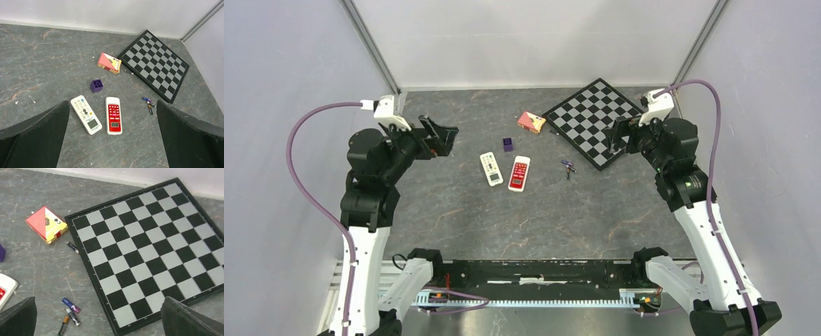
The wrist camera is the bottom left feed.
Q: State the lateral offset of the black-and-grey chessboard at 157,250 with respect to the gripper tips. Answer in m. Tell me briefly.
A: 0.124 m to the right, more or less.
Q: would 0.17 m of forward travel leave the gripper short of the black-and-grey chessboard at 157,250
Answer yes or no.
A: Yes
